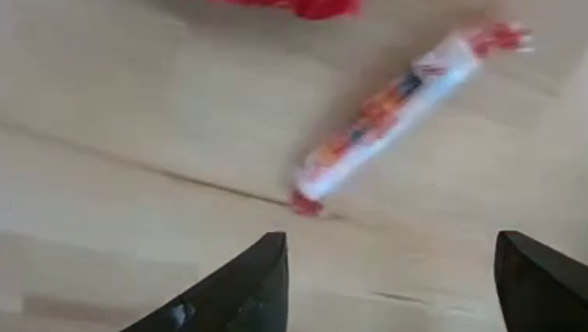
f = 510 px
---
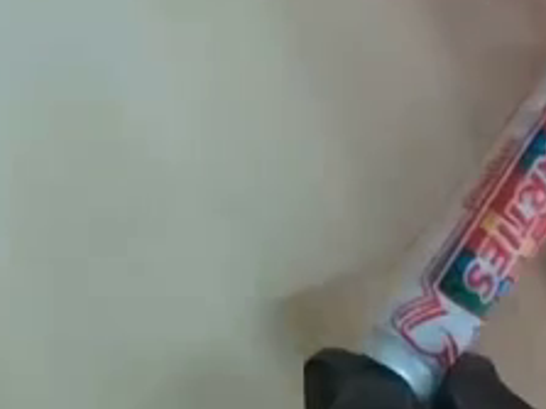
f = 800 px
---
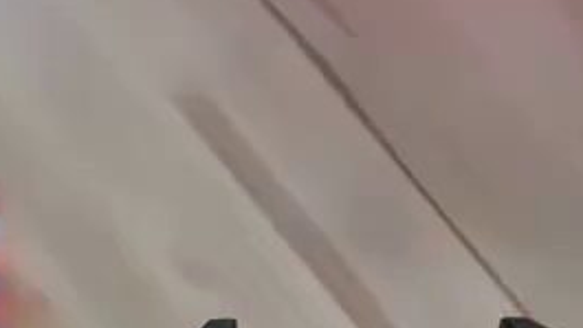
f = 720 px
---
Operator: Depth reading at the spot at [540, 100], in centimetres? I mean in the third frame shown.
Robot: 20.4 cm
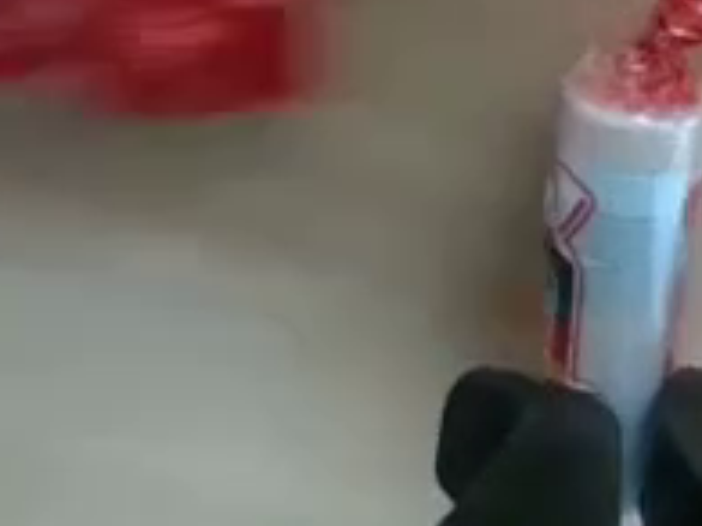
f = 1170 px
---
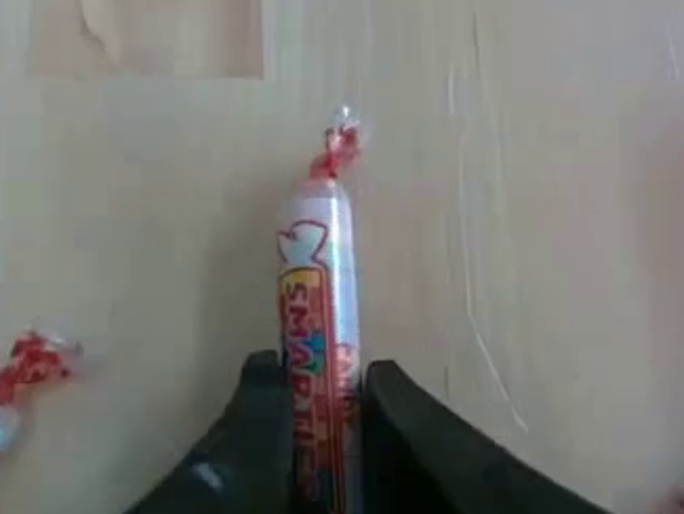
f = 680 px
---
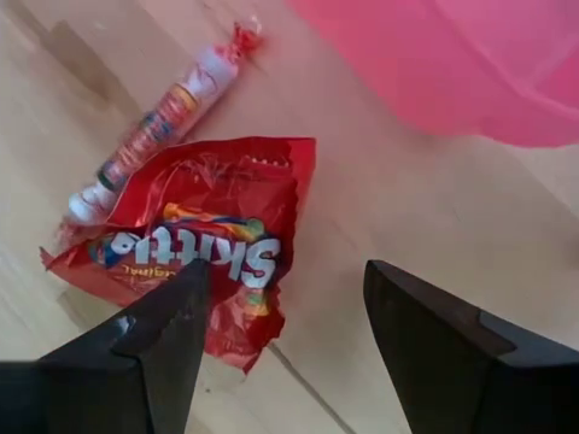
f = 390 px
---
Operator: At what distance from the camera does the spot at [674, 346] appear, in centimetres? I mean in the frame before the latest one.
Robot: 9.8 cm
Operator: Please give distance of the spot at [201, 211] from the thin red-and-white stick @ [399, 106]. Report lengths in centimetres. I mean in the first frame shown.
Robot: 7.9 cm
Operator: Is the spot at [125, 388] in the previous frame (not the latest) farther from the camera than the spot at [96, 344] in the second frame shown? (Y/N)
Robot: N
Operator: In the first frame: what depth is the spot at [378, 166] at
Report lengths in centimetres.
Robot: 16.3 cm
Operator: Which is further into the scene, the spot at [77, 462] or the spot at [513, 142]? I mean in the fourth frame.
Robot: The spot at [77, 462]
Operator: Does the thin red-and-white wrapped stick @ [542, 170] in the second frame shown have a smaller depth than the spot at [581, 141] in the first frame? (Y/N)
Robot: Y
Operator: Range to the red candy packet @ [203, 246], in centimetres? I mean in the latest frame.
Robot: 10.3 cm
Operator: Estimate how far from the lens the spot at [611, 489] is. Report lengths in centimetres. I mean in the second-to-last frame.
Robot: 9.1 cm
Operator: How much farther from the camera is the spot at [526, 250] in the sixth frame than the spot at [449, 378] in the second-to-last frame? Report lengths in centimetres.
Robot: 2.2 cm
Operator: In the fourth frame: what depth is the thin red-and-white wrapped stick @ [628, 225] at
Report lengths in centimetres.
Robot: 9.7 cm
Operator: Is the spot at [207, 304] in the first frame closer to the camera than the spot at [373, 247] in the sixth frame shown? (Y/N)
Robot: Y
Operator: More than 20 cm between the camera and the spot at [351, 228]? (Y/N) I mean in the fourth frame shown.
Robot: N
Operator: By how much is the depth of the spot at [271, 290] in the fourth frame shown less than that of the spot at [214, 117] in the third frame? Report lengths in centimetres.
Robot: 12.0 cm
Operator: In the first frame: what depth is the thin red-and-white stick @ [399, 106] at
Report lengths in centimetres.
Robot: 14.1 cm
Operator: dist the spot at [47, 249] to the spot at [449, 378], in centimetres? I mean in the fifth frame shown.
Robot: 5.5 cm
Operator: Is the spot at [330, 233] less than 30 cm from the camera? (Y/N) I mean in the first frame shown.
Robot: Y
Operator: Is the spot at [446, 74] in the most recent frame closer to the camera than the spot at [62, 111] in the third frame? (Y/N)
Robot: Y
